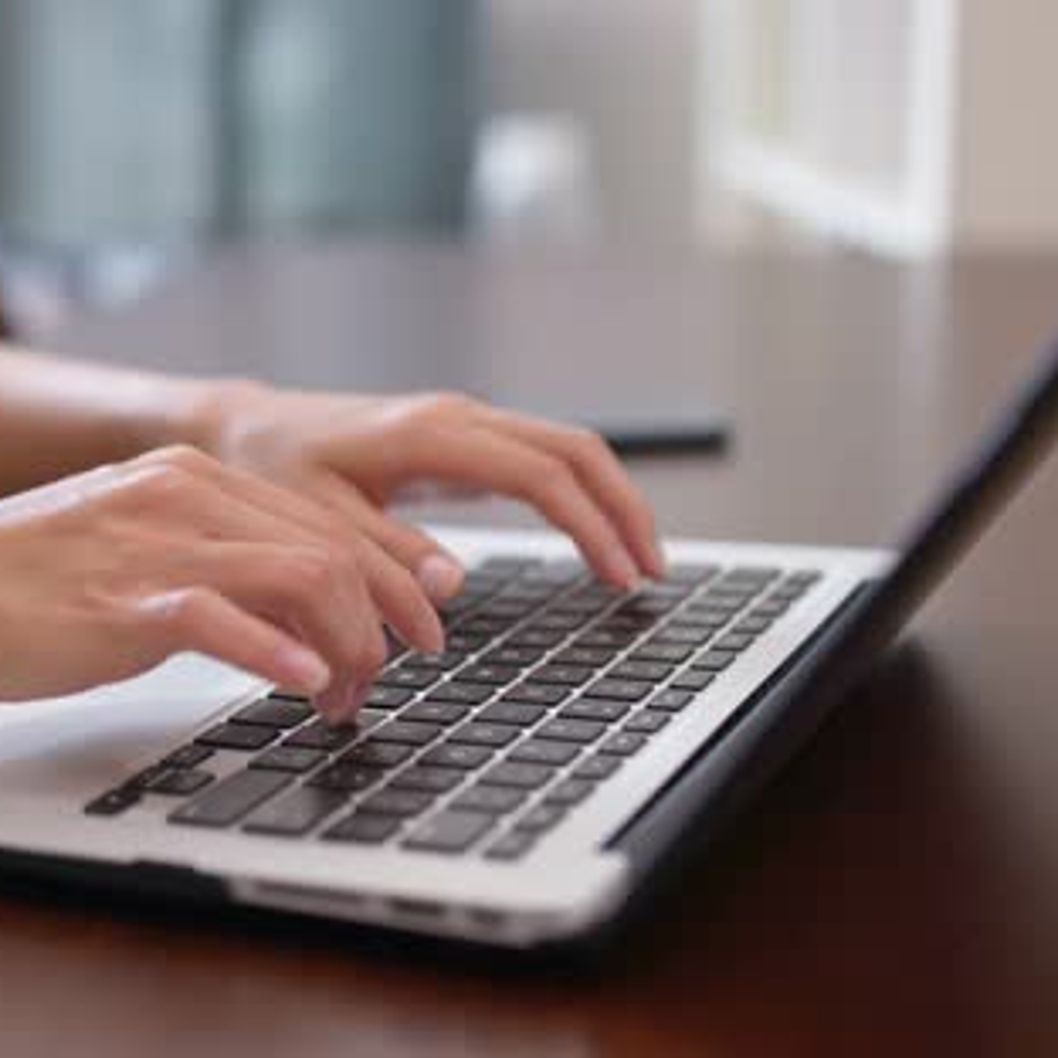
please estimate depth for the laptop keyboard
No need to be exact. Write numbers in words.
one thousand forty millimetres

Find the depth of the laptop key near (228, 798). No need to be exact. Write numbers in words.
nine hundred sixty-nine millimetres

